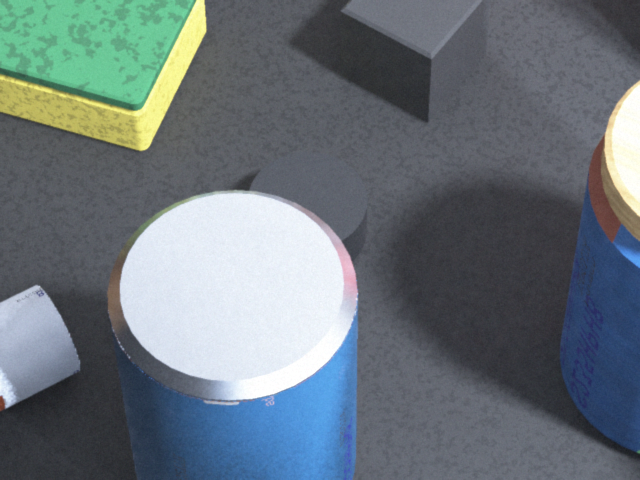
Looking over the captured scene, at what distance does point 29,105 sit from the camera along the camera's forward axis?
30.78 inches

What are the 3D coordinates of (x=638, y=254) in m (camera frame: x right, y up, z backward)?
(0.095, -0.004, -0.623)

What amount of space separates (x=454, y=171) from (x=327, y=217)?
0.200ft

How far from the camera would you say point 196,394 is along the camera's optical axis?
60.1 centimetres

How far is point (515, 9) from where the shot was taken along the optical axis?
821mm

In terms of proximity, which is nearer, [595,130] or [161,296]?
[161,296]

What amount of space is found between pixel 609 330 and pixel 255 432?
0.121 m

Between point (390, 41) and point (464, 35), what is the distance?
0.030m

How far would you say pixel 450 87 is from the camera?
2.591ft

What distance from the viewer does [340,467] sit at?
67.2cm

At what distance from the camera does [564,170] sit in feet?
2.547

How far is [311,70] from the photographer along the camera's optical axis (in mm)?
804

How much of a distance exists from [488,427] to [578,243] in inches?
3.27

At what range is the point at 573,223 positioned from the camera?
763mm

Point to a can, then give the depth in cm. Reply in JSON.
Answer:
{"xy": [237, 342], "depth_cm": 60.7}

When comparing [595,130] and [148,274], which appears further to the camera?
[595,130]

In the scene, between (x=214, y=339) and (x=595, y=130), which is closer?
(x=214, y=339)

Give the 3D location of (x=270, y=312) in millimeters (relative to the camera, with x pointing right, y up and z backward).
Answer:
(-14, -21, -612)
